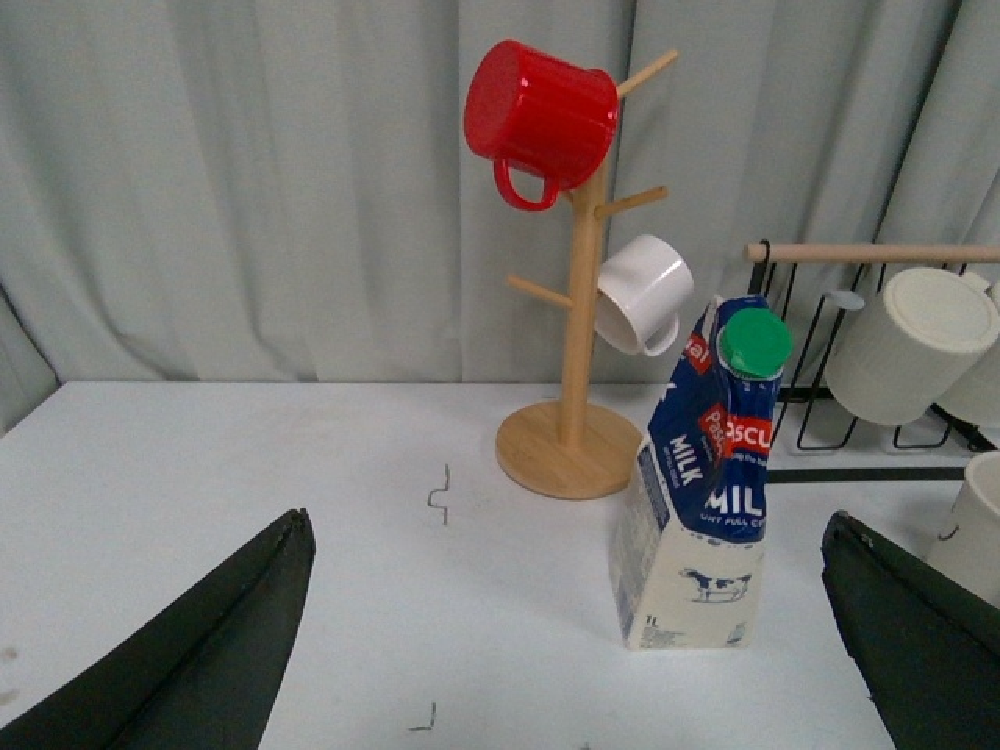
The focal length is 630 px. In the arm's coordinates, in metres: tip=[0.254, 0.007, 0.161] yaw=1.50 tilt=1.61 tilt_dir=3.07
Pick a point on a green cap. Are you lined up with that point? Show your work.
Green cap: at (755, 342)
Where the gripper would land if lowered straight down: below the picture
Offset right in the picture ≈ 0.102 m
Offset up in the picture ≈ 0.164 m
Picture right, in the arm's axes = (cos(yaw), sin(yaw)) = (cos(1.50), sin(1.50)) = (0.071, 0.997)
Picture up, in the arm's axes = (-sin(yaw), cos(yaw)) = (-0.997, 0.071)
Move = offset right * picture right + offset up * picture up = 0.102 * (0.071, 0.997) + 0.164 * (-0.997, 0.071) = (-0.156, 0.113) m
Target = tip + move = (0.254, 0.007) + (-0.156, 0.113) = (0.098, 0.120) m
Length of the move = sqrt((-0.156)^2 + 0.113^2) = 0.193 m
Lined up (within 0.02 m)? 0.193 >= 0.02, so no
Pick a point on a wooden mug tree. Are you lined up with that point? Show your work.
Wooden mug tree: at (567, 449)
Where the gripper would land if lowered straight down: below the picture
Offset right in the picture ≈ 0.054 m
Offset up in the picture ≈ 0.347 m
Picture right, in the arm's axes = (cos(yaw), sin(yaw)) = (cos(1.50), sin(1.50)) = (0.071, 0.997)
Picture up, in the arm's axes = (-sin(yaw), cos(yaw)) = (-0.997, 0.071)
Move = offset right * picture right + offset up * picture up = 0.054 * (0.071, 0.997) + 0.347 * (-0.997, 0.071) = (-0.342, 0.078) m
Target = tip + move = (0.254, 0.007) + (-0.342, 0.078) = (-0.088, 0.085) m
Length of the move = sqrt((-0.342)^2 + 0.078^2) = 0.351 m
Lined up (within 0.02 m)? 0.351 >= 0.02, so no
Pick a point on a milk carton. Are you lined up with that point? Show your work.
Milk carton: at (689, 535)
Where the gripper would land if lowered straight down: below the picture
Offset right in the picture ≈ 0.086 m
Offset up in the picture ≈ 0.149 m
Picture right, in the arm's axes = (cos(yaw), sin(yaw)) = (cos(1.50), sin(1.50)) = (0.071, 0.997)
Picture up, in the arm's axes = (-sin(yaw), cos(yaw)) = (-0.997, 0.071)
Move = offset right * picture right + offset up * picture up = 0.086 * (0.071, 0.997) + 0.149 * (-0.997, 0.071) = (-0.142, 0.096) m
Target = tip + move = (0.254, 0.007) + (-0.142, 0.096) = (0.112, 0.103) m
Length of the move = sqrt((-0.142)^2 + 0.096^2) = 0.171 m
Lined up (within 0.02 m)? 0.171 >= 0.02, so no
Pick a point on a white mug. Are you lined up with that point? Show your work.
White mug: at (963, 553)
Where the gripper would land if lowered straight down: below the picture
Offset right in the picture ≈ 0.276 m
Offset up in the picture ≈ 0.203 m
Picture right, in the arm's axes = (cos(yaw), sin(yaw)) = (cos(1.50), sin(1.50)) = (0.071, 0.997)
Picture up, in the arm's axes = (-sin(yaw), cos(yaw)) = (-0.997, 0.071)
Move = offset right * picture right + offset up * picture up = 0.276 * (0.071, 0.997) + 0.203 * (-0.997, 0.071) = (-0.183, 0.290) m
Target = tip + move = (0.254, 0.007) + (-0.183, 0.290) = (0.071, 0.297) m
Length of the move = sqrt((-0.183)^2 + 0.290^2) = 0.343 m
Lined up (within 0.02 m)? 0.343 >= 0.02, so no
